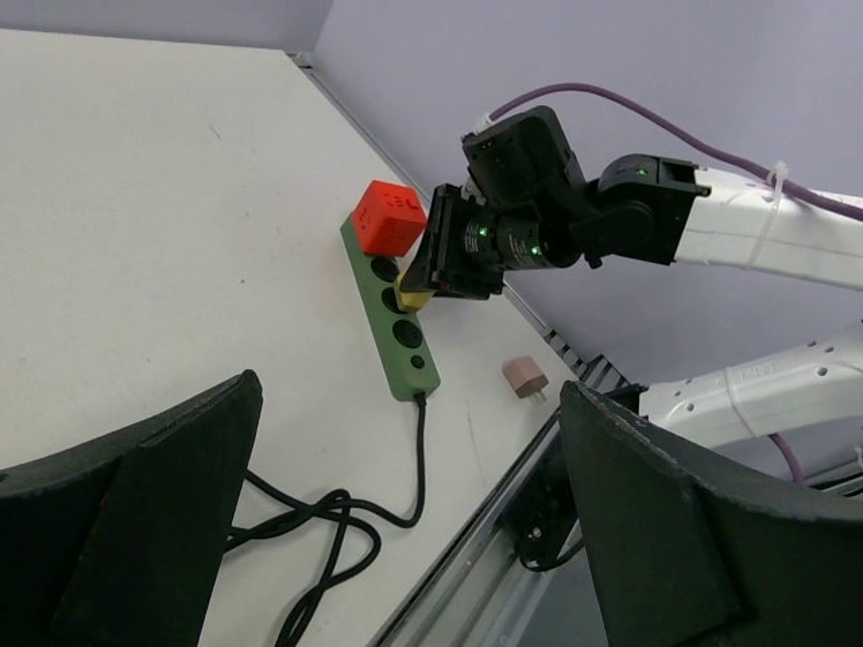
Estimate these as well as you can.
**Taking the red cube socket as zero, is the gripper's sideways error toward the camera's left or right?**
Right

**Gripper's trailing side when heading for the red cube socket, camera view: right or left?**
Right

